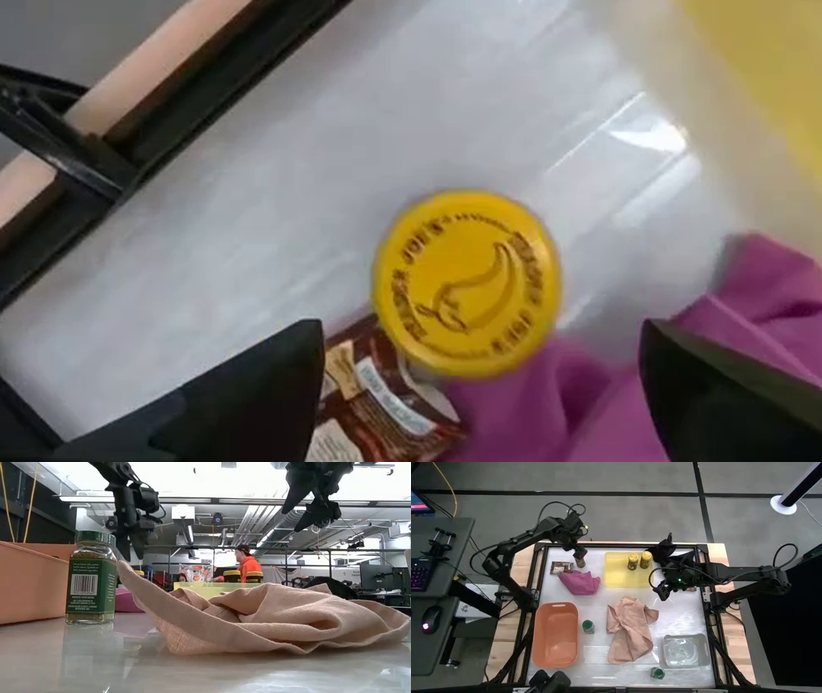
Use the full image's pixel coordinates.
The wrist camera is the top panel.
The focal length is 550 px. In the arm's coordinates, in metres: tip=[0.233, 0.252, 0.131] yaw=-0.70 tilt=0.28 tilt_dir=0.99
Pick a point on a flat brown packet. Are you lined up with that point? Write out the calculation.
Flat brown packet: pixel (375, 433)
Spot straight below the gripper: (472, 276)
Offset right in the image ≈ -0.041 m
Offset up in the image ≈ -0.069 m
Image right, in the arm's axes = (cos(yaw), sin(yaw)) = (cos(-0.70), sin(-0.70)) = (0.765, -0.644)
Image up, in the arm's axes = (-sin(yaw), cos(yaw)) = (0.644, 0.765)
Move = offset right · image right + offset up · image up = -0.041 · (0.765, -0.644) + (-0.069) · (0.644, 0.765) = (-0.076, -0.026) m
Goal = tip + move = (0.233, 0.252) + (-0.076, -0.026) = (0.157, 0.226) m
Distance to move = √((-0.076)² + (-0.026)²) = 0.080 m
Lined up (within 0.02 m)? 0.080 ≥ 0.02, so no
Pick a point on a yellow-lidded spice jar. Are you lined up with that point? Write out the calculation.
Yellow-lidded spice jar: pixel (468, 281)
Spot straight below the gripper: (472, 276)
Offset right in the image ≈ -0.002 m
Offset up in the image ≈ -0.003 m
Image right, in the arm's axes = (cos(yaw), sin(yaw)) = (cos(-0.70), sin(-0.70)) = (0.765, -0.644)
Image up, in the arm's axes = (-sin(yaw), cos(yaw)) = (0.644, 0.765)
Move = offset right · image right + offset up · image up = -0.002 · (0.765, -0.644) + (-0.003) · (0.644, 0.765) = (-0.003, -0.001) m
Goal = tip + move = (0.233, 0.252) + (-0.003, -0.001) = (0.230, 0.251) m
Distance to move = √((-0.003)² + (-0.001)²) = 0.003 m
Lined up (within 0.02 m)? 0.003 < 0.02, so yes
